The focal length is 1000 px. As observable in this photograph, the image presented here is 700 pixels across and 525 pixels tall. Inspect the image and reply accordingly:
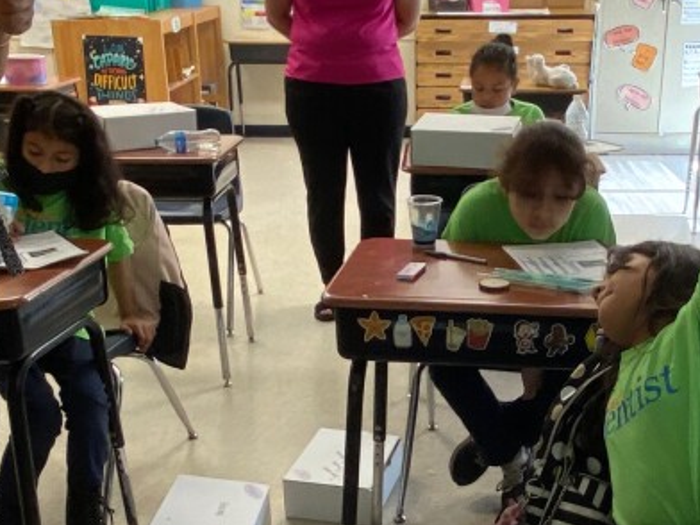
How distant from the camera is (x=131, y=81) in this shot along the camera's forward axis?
6.10 metres

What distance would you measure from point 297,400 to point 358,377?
1.28 meters

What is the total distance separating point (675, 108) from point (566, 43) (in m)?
0.88

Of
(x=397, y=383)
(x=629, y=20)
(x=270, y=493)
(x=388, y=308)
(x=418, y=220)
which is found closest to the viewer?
(x=388, y=308)

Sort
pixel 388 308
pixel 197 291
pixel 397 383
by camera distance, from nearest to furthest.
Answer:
pixel 388 308 → pixel 397 383 → pixel 197 291

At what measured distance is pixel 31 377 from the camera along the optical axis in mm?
2200

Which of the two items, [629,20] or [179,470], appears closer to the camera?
[179,470]

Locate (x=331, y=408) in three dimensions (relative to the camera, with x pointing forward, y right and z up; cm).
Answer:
(300, -5, -44)

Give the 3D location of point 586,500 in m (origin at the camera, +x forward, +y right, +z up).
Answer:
(1.53, 0.38, -0.38)

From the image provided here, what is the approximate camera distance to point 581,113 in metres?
4.01

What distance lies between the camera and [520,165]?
216cm

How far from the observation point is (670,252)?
1.41m

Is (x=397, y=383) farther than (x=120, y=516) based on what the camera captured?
Yes

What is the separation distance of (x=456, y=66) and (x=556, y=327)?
484 cm

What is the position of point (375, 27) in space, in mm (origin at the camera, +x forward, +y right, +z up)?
(3355, 91, 767)

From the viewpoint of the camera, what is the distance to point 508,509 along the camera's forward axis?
5.81 ft

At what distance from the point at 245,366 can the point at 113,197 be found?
108 cm

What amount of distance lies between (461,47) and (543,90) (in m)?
2.14

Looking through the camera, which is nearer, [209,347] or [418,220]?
[418,220]

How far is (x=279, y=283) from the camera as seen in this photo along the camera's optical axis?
4.17 meters

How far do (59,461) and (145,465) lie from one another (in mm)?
229

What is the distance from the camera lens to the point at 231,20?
23.7 feet

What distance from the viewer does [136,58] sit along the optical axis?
6080mm
